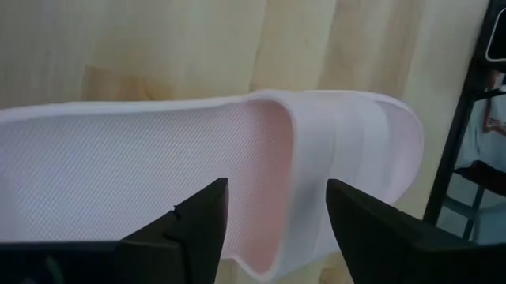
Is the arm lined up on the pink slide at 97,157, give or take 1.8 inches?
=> No.
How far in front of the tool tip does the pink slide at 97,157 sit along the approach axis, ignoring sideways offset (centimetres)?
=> 2.1
